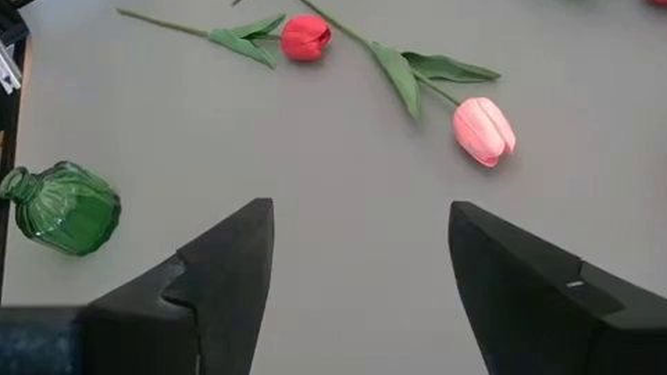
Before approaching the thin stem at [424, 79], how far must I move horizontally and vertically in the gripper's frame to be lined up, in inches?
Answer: You'd move 2.6in to the right and 0.9in down.
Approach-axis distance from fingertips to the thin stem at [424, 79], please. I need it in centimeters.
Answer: Around 24.1cm forward.
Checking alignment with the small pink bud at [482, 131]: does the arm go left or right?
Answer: My answer: right.
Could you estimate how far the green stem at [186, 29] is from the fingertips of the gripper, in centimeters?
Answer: approx 43.6cm
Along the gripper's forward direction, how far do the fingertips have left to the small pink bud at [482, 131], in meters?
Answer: Something like 0.173m.
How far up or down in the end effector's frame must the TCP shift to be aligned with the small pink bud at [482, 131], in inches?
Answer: Go 1.6in down.
